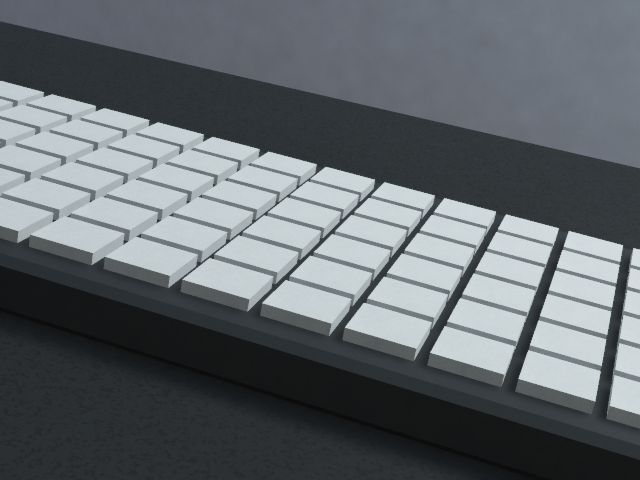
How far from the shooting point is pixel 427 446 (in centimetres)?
24.1

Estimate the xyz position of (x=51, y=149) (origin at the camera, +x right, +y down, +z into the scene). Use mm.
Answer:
(-75, -25, 324)

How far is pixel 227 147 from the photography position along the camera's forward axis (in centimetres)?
35.8

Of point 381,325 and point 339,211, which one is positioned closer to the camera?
point 381,325

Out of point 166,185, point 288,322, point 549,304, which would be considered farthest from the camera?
point 166,185

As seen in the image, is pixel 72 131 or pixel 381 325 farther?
pixel 72 131

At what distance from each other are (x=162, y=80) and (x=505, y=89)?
81.72 inches

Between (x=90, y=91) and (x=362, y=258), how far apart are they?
20.5cm

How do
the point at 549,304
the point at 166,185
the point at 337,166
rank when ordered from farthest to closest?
the point at 337,166 → the point at 166,185 → the point at 549,304

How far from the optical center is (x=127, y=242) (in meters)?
0.270

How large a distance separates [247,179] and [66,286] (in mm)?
89

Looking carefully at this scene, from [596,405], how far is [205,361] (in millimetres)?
83

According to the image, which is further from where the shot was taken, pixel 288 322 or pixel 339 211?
pixel 339 211

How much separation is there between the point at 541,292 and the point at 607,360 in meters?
0.037

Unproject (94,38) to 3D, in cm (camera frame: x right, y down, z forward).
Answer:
(-60.4, -54.0, 310.0)

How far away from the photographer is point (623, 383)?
0.809ft

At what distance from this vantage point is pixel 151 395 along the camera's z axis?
240mm

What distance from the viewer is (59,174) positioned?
12.05 inches

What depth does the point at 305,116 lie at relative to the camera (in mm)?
480

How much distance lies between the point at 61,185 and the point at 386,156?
0.572 feet

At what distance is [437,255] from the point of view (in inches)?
11.83

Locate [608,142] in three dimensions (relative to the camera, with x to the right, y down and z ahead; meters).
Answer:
(0.598, -0.202, 2.401)

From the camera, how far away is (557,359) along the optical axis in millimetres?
252
